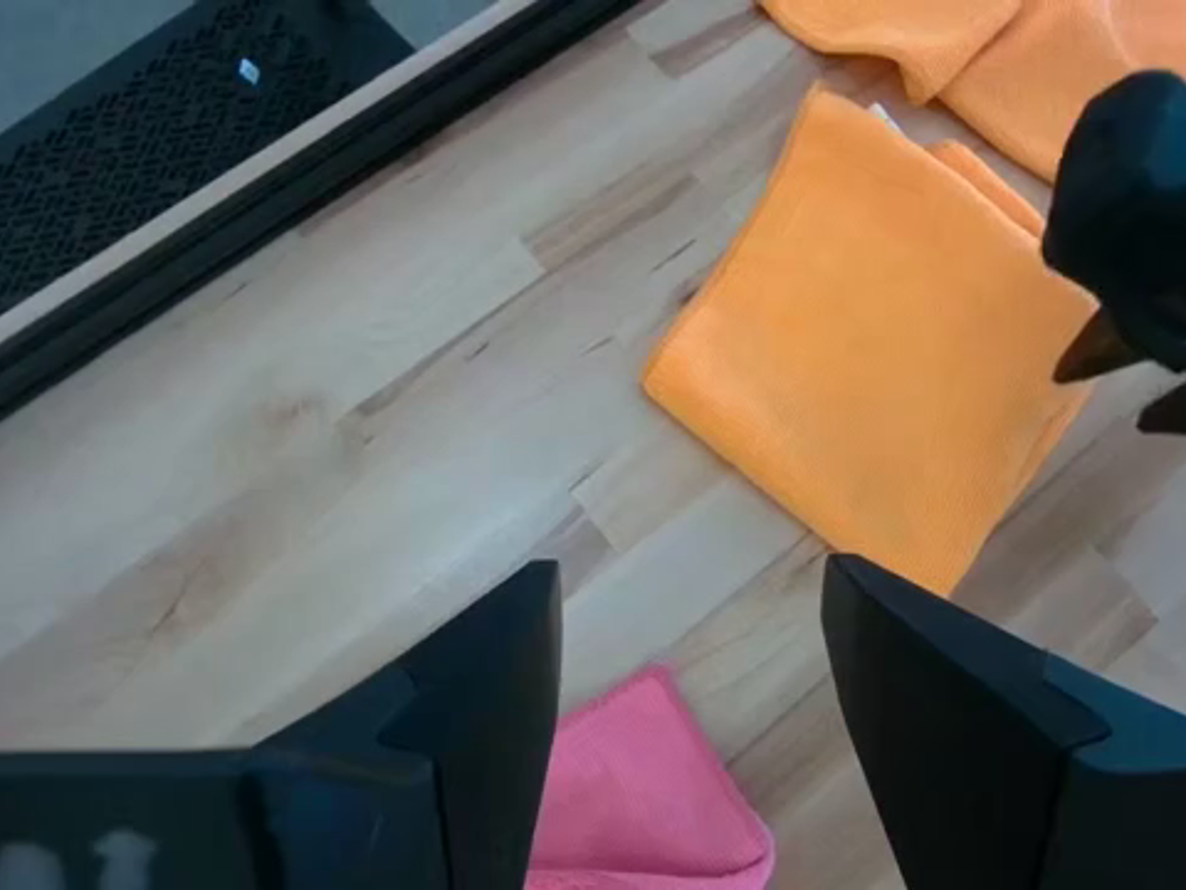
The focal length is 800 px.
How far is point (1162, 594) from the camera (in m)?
0.366
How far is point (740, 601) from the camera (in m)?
0.360
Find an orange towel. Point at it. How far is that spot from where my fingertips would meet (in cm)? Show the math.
Where the fingertips would meet: pixel (689, 593), depth ≈ 11.0 cm
Orange towel: pixel (868, 337), depth ≈ 37.5 cm
Forward = object depth − fingertip depth = 37.5 − 11.0 = 26.5 cm
Right of the fingertips ≈ 10.9 cm
Down from the fingertips ≈ -7.4 cm
Straight-line distance = √(forward² + right² + down²) = √(26.5² + 10.9² + (-7.4)²) = 29.6 cm
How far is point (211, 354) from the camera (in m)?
0.378
